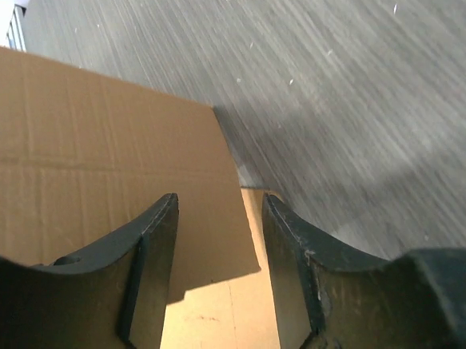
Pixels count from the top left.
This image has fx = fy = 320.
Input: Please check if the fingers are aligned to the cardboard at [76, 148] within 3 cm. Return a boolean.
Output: false
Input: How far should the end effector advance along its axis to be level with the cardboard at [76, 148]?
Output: roughly 1.0 cm
